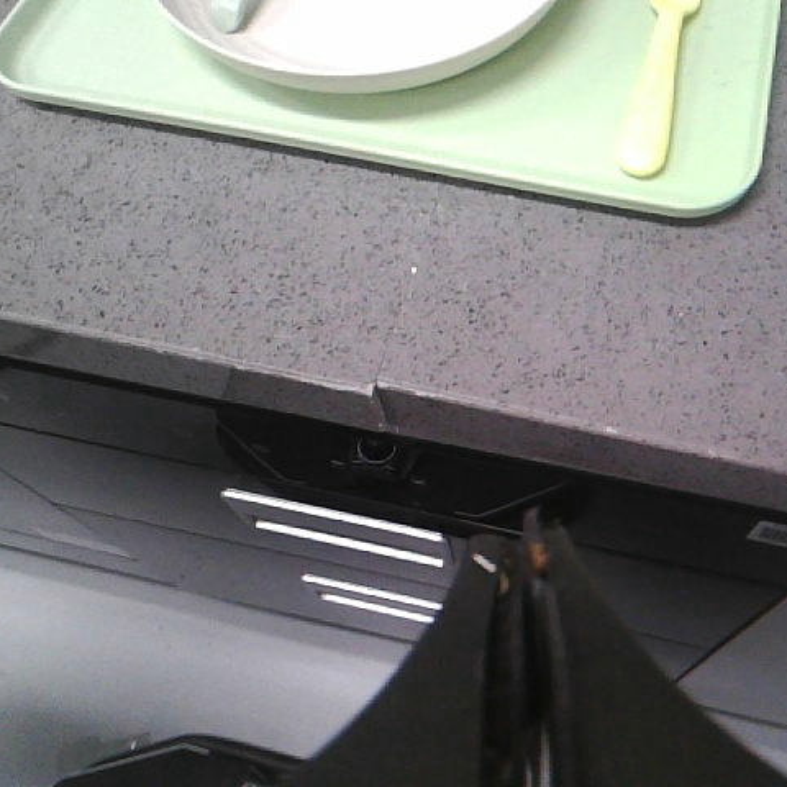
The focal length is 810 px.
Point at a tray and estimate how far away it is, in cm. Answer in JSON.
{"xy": [528, 131], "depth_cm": 38.6}
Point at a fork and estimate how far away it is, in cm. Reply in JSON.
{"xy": [658, 82], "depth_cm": 39.3}
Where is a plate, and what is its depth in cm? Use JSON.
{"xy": [363, 40], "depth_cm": 41.4}
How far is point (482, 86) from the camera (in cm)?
40.0
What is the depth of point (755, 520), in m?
0.422
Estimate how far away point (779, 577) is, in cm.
48.8
